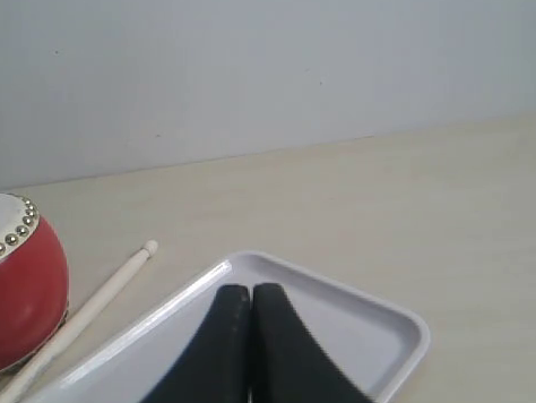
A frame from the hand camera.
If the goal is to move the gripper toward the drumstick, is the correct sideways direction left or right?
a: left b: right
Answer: a
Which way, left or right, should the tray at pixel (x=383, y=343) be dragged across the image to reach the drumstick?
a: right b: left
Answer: b
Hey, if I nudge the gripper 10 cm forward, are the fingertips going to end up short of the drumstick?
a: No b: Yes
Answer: b
